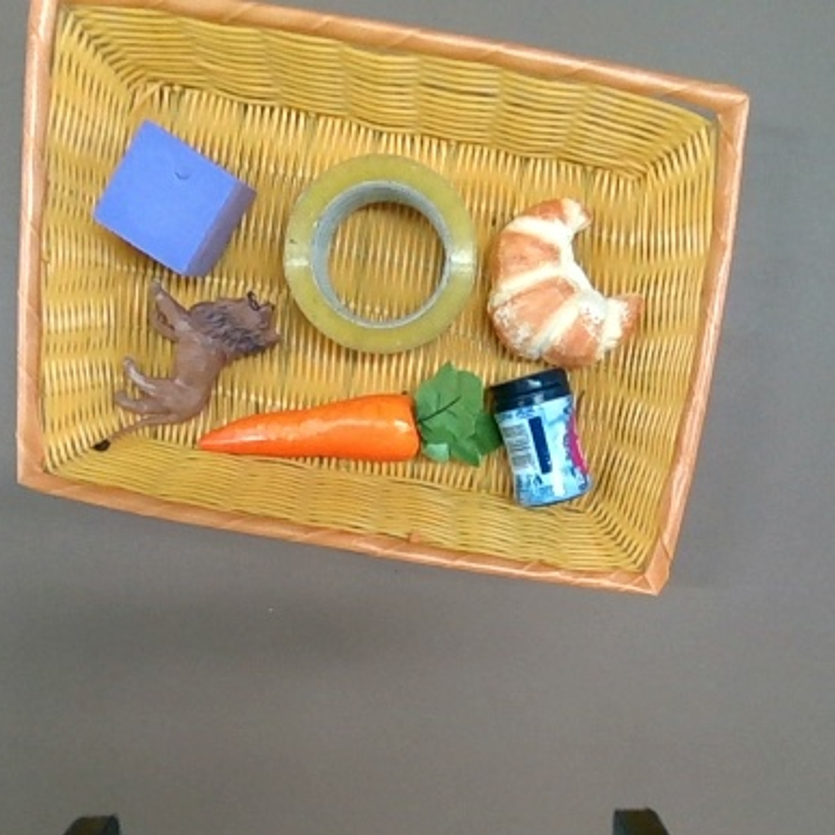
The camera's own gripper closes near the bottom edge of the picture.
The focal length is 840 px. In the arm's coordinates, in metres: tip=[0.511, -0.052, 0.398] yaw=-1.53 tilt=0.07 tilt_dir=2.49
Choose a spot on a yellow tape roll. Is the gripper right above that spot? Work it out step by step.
Yellow tape roll: pixel (374, 178)
Going straight down, the gripper lands at: (427, 523)
Error right in the image ≈ -0.027 m
Error up in the image ≈ 0.198 m
Image right, in the arm's axes = (cos(yaw), sin(yaw)) = (cos(-1.53), sin(-1.53)) = (0.041, -0.999)
Image up, in the arm's axes = (-sin(yaw), cos(yaw)) = (0.999, 0.041)
Move = error right · image right + error up · image up = -0.027 · (0.041, -0.999) + 0.198 · (0.999, 0.041) = (0.197, 0.035) m
Target = tip + move = (0.511, -0.052) + (0.197, 0.035) = (0.708, -0.017) m
Length of the move = √(0.197² + 0.035²) = 0.200 m
Lined up (within 0.02 m)? 0.200 ≥ 0.02, so no
